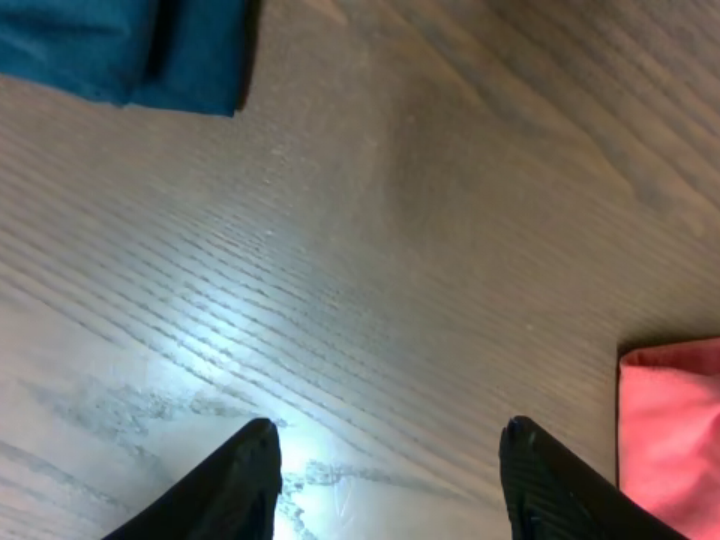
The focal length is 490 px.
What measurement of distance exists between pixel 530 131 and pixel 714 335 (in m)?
0.153

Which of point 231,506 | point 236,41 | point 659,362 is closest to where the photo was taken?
point 231,506

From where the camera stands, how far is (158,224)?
9.03 inches

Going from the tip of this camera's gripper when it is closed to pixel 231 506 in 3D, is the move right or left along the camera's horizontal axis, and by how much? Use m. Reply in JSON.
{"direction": "left", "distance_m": 0.024}

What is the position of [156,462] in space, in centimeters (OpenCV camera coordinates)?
(-10.1, 9.7, 25.0)

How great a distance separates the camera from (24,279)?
231mm

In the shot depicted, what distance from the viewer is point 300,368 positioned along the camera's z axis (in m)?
0.244

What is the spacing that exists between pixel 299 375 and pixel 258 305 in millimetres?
41

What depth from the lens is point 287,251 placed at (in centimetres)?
23.4

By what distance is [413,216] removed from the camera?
234 mm

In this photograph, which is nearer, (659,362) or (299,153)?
(299,153)

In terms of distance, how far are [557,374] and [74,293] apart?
241mm

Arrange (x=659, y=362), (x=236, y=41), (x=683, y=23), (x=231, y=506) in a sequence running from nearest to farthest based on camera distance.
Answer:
(x=231, y=506), (x=236, y=41), (x=683, y=23), (x=659, y=362)

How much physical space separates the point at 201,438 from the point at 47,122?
0.162 metres

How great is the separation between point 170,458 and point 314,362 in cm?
8.8

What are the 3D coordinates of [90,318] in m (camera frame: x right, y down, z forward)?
(-0.126, 0.023, 0.236)

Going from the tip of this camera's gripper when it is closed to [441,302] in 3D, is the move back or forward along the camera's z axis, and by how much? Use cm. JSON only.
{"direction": "forward", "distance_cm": 14.6}

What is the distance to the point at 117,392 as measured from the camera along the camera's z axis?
24.3 centimetres

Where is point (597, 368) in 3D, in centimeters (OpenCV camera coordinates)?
(12.7, 5.3, 25.2)

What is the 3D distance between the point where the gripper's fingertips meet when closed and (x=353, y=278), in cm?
14.6

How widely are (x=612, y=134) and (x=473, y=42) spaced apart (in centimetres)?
8.2

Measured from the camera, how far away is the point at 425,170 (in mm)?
230

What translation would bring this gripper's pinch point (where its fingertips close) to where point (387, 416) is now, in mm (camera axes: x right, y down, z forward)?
(9, 42, 156)

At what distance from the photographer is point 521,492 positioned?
0.267ft

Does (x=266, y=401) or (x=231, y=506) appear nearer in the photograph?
(x=231, y=506)

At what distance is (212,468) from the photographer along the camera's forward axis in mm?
72

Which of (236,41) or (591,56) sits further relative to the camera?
(591,56)
